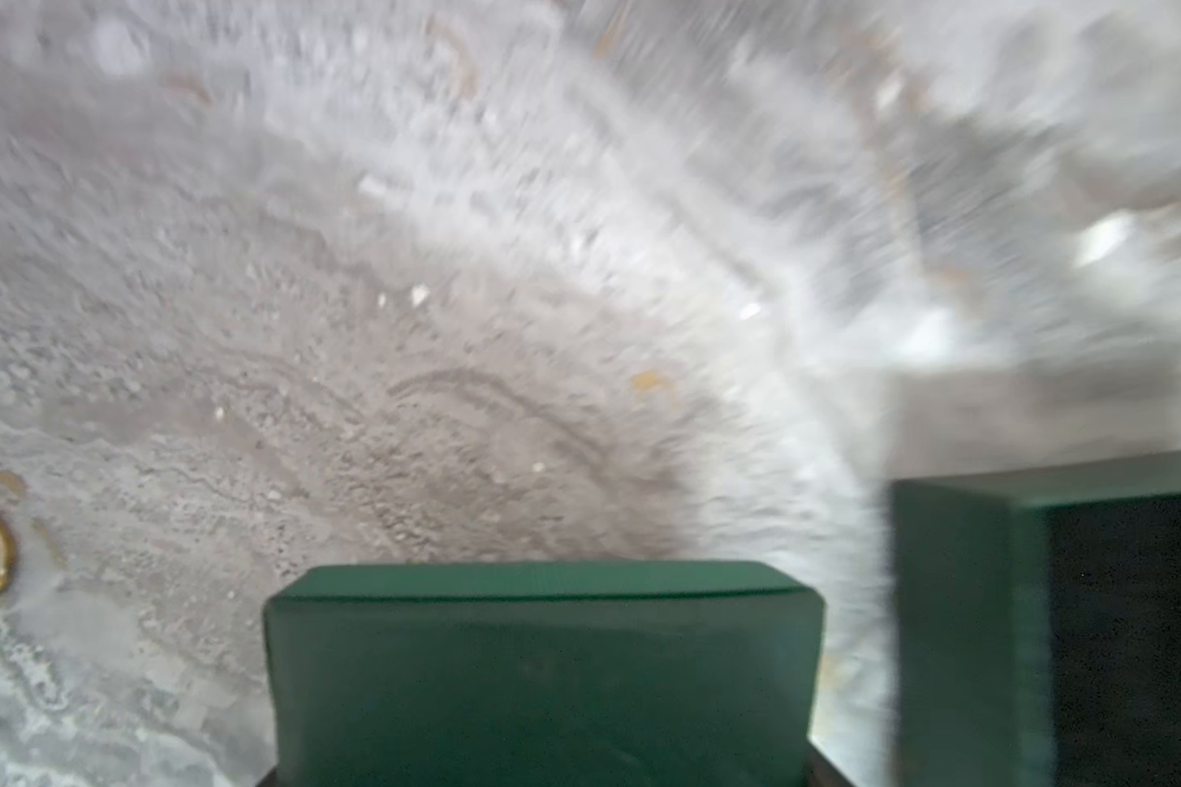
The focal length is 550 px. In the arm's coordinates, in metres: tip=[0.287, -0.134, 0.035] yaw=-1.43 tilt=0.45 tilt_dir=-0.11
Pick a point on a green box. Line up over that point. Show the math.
Green box: pixel (1121, 599)
Going straight down, the gripper lands at: (540, 698)
Offset right in the image ≈ 0.137 m
Offset up in the image ≈ 0.017 m
Image right, in the arm's axes = (cos(yaw), sin(yaw)) = (cos(-1.43), sin(-1.43)) = (0.140, -0.990)
Image up, in the arm's axes = (-sin(yaw), cos(yaw)) = (0.990, 0.140)
Move = offset right × image right + offset up × image up = 0.137 × (0.140, -0.990) + 0.017 × (0.990, 0.140) = (0.036, -0.133) m
Goal = tip + move = (0.287, -0.134) + (0.036, -0.133) = (0.323, -0.267) m
Length of the move = √(0.036² + (-0.133)²) = 0.138 m
Lined up already (within 0.02 m)? 0.138 ≥ 0.02, so no
